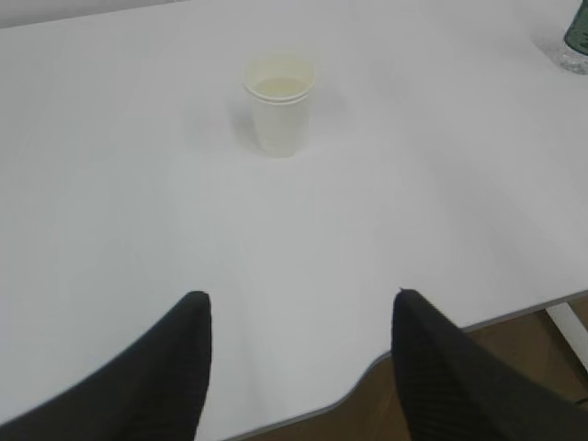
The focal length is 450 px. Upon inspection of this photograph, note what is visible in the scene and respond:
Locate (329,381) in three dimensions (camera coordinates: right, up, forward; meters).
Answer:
(0.025, -0.127, 0.328)

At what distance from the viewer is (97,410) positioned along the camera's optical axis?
7.0 cm

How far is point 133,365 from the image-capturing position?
8.3 cm

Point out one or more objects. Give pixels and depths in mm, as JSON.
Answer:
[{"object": "paper cup", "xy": [280, 104], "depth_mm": 400}]

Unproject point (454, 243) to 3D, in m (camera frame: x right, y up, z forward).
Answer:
(0.141, -0.034, 0.400)

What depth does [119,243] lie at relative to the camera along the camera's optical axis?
0.403 m

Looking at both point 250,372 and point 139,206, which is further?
point 139,206

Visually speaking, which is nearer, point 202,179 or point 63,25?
point 202,179

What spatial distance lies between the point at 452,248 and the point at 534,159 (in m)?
0.149

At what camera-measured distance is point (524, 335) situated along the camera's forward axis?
109.3cm

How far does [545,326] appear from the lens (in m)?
1.108

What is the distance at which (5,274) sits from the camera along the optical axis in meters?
0.385

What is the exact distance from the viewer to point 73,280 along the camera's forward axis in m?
0.381

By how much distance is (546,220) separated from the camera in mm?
416

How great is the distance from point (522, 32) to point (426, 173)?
298 mm

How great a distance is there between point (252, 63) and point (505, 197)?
27.2 cm

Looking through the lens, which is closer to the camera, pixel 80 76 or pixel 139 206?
pixel 139 206

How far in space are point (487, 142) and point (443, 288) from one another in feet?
0.615
